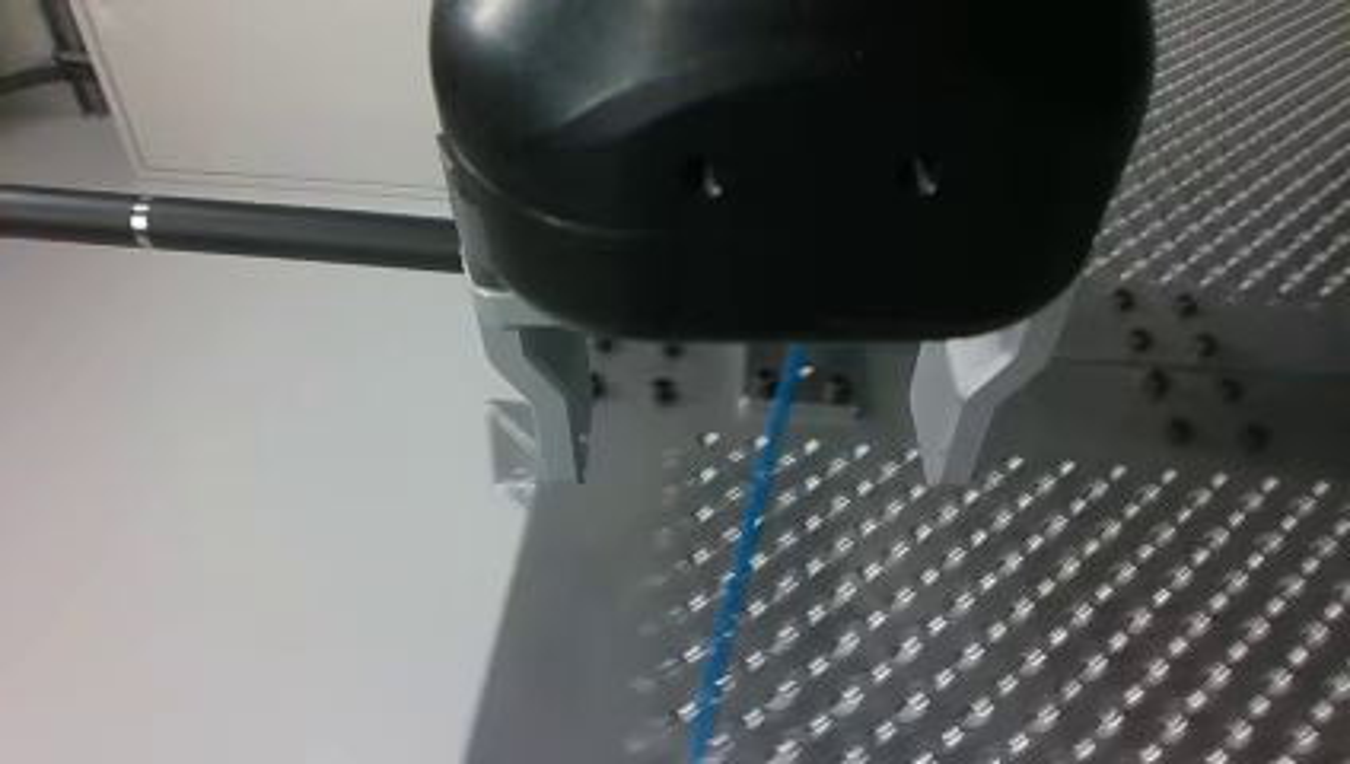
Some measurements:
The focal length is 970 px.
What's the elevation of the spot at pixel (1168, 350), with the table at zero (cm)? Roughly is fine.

0

